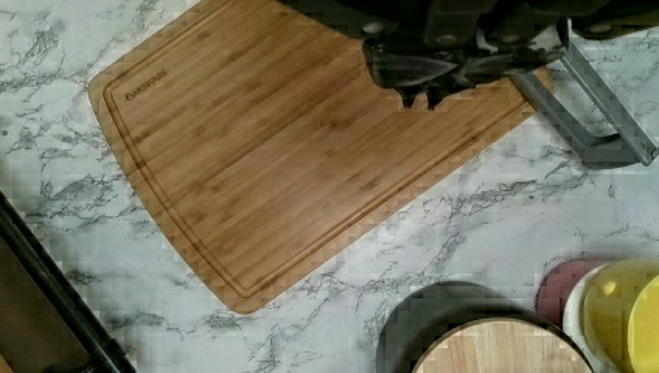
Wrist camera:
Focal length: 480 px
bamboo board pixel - (296, 146)
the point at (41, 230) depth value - 49.6 cm
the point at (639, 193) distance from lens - 49.5 cm
